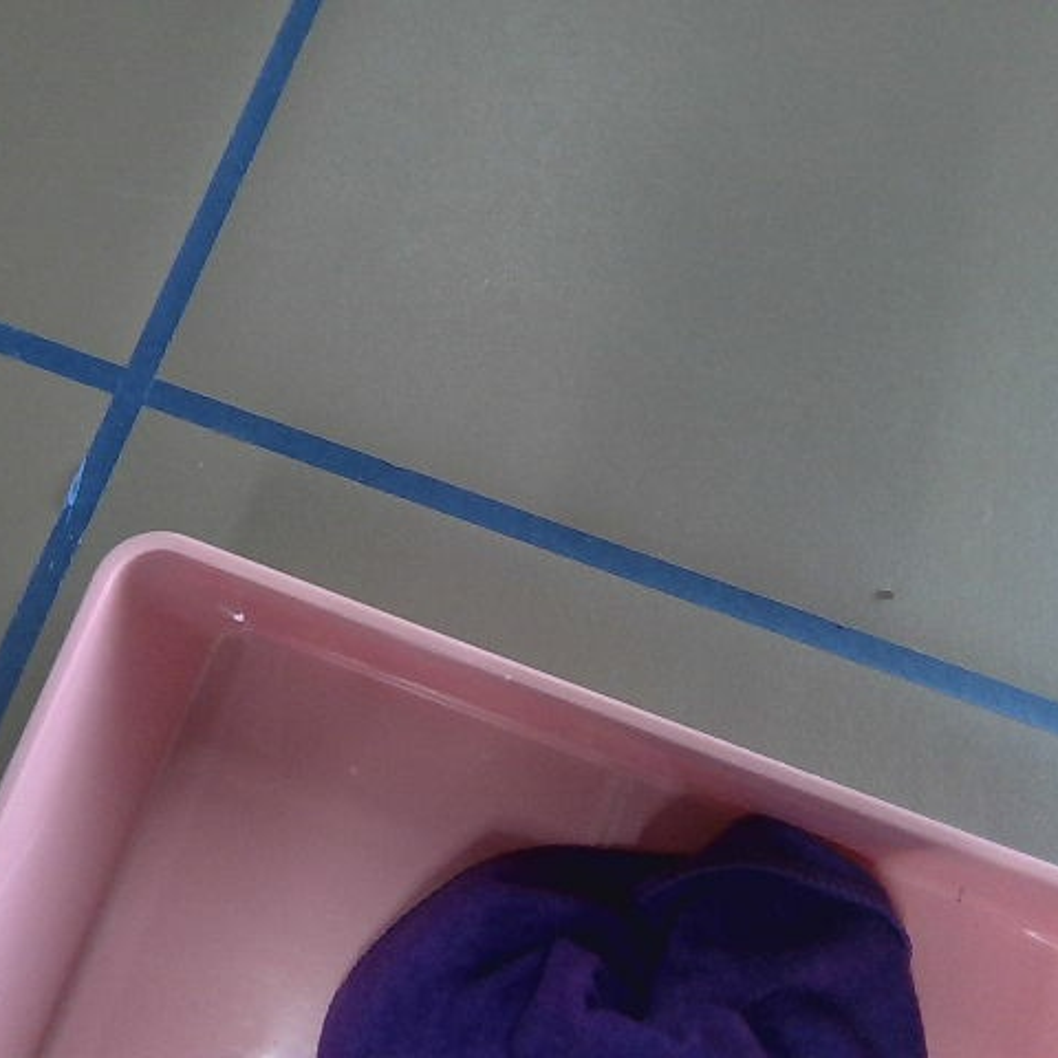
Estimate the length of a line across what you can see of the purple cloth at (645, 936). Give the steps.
True size ≈ 15.8 cm
Opposite edges: (382, 936), (907, 936)
Size in pixels = 907 − 382 = 525 px
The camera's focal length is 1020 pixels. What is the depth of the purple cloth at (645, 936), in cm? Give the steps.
Depth = focal length × true size / size in pixels = 1020 × 15.8 / 525 = 30.7 cm
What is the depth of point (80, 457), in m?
0.336
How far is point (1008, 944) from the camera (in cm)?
32.4
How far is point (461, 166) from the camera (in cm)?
36.5
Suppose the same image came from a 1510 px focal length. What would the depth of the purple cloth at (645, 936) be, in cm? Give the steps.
Depth = focal length × true size / size in pixels = 1510 × 15.8 / 525 = 45.4 cm
